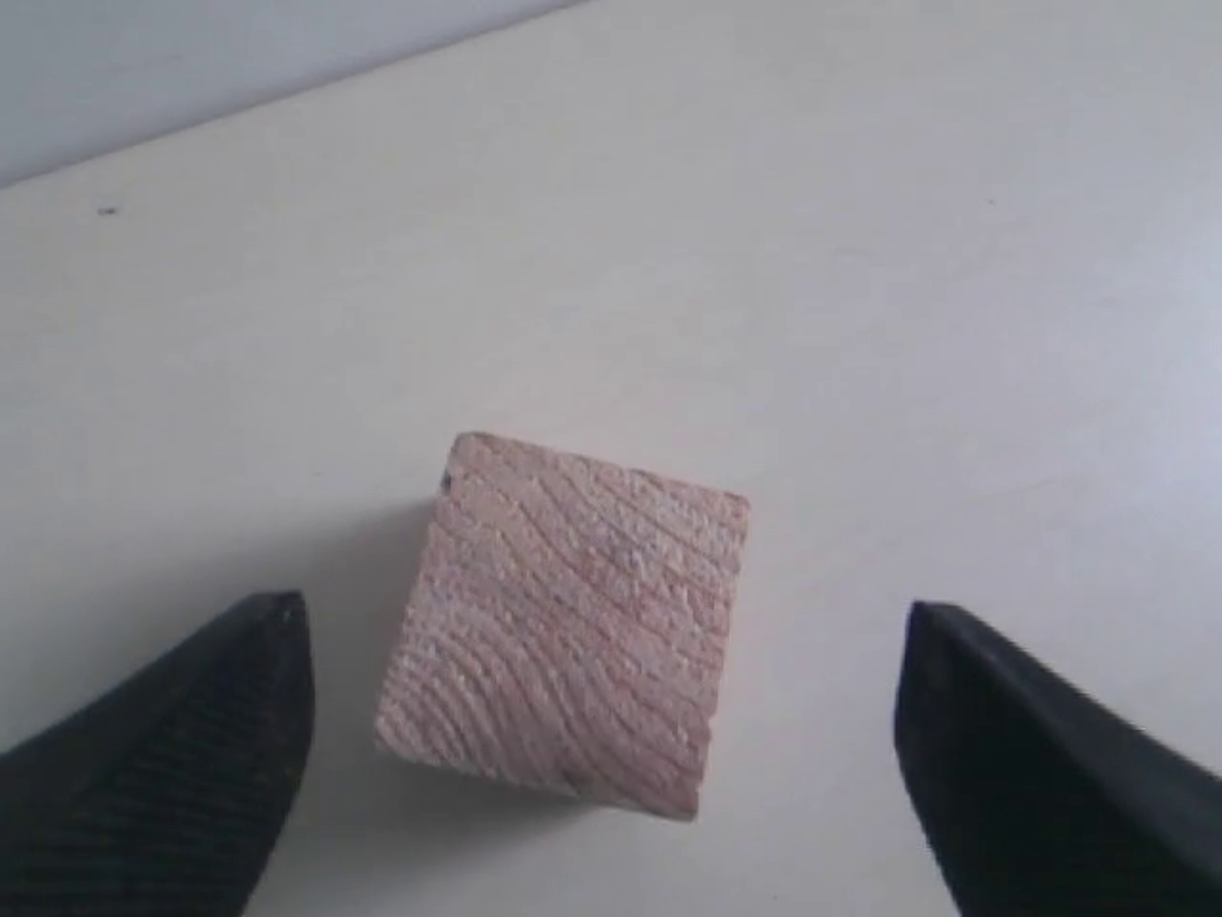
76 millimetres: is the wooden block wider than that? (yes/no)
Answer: no
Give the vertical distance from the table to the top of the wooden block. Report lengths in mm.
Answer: approx. 52 millimetres
